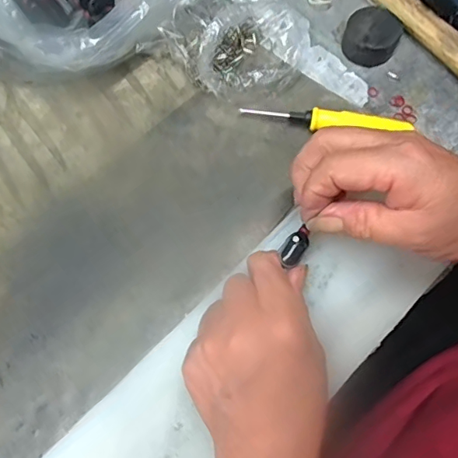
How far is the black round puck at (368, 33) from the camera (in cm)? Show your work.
Edge pixels: (341, 35), (403, 35)
Actual size ≈ 4.5 cm
Apparent size = 403 − 341 = 62 px
Focal length ≈ 500 px
Depth = focal length × actual size ÷ apparent size = 500 × 4.5 ÷ 62 = 36.3 cm
